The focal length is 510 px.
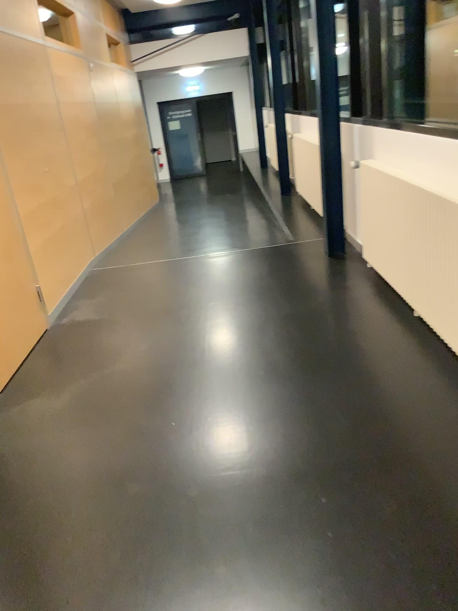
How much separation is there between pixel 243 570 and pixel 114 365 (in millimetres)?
1678

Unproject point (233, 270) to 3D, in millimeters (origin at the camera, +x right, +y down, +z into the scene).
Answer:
(51, -253, 4406)

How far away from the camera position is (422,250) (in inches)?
107

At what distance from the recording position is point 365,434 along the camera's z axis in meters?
2.14

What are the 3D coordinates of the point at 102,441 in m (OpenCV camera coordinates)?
(-0.58, 0.66, 2.35)

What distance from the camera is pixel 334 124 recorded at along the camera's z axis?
3984 mm

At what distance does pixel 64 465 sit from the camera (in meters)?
2.22

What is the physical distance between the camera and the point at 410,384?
8.02 ft

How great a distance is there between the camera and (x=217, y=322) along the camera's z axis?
3416mm

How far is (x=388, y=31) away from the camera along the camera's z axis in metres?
3.83

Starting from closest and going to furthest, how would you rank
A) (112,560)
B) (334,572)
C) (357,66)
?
(334,572), (112,560), (357,66)

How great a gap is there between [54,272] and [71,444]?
81.4 inches

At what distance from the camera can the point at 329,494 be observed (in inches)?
73.1

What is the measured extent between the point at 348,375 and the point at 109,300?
2.19m

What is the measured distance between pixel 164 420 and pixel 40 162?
2.64 m

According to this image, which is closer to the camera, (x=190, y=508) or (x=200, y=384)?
(x=190, y=508)

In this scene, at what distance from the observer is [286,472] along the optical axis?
2.00 metres

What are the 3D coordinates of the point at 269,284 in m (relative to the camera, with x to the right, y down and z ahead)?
(0.33, -0.12, 3.97)

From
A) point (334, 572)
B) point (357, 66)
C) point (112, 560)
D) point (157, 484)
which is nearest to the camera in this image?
point (334, 572)

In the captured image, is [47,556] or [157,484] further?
[157,484]

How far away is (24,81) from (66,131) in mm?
986

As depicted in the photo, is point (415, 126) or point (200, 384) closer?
point (200, 384)

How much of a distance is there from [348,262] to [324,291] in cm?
68
